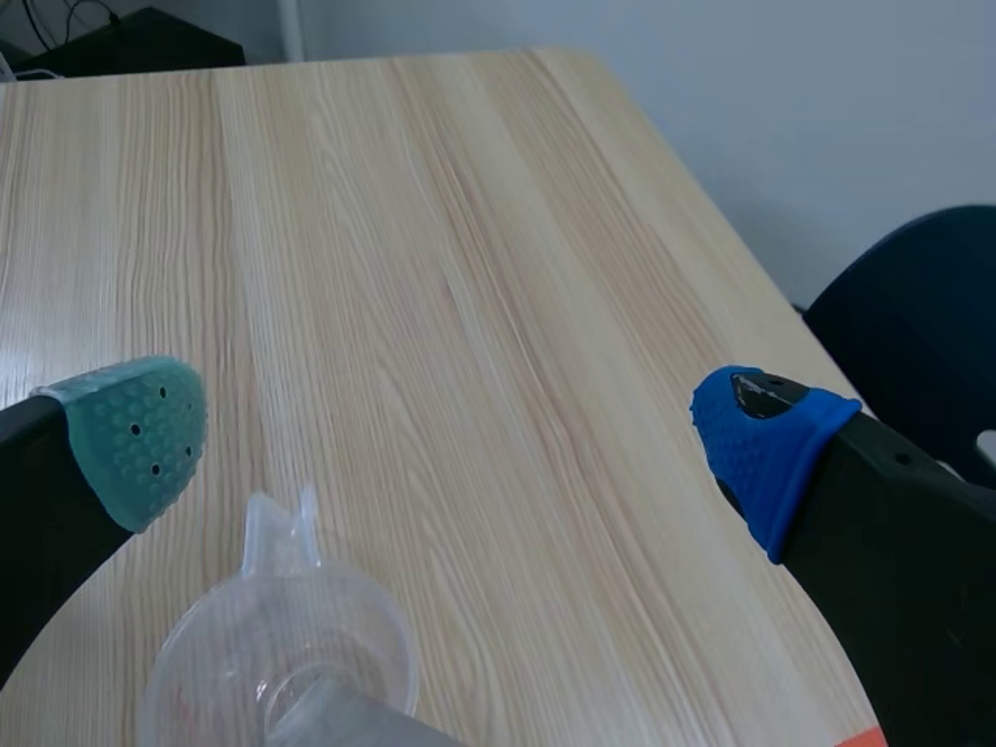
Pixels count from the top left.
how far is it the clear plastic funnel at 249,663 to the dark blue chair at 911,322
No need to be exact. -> approx. 54 centimetres
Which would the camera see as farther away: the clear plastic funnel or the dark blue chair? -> the dark blue chair
